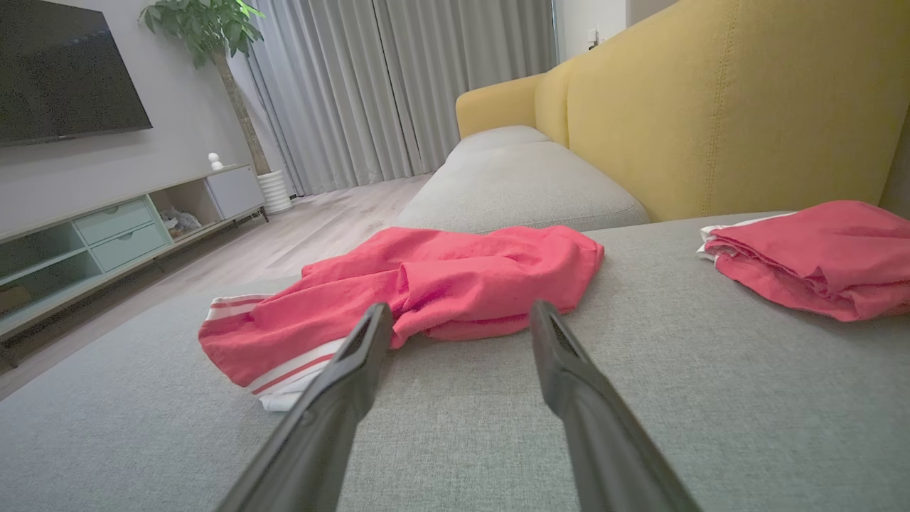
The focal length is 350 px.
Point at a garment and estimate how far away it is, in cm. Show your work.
Location: (426, 284)
Endpoints: (199, 340), (600, 245)
Size in pixels = √((600 − 199)² + (340 − 245)²) = 412 px
True size ≈ 33.9 cm
Distance from the camera = focal length × true size ÷ size in pixels = 350 × 33.9 ÷ 412 = 28.8 cm
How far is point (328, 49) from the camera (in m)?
3.36
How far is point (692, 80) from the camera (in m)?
0.54
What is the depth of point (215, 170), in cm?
254.7
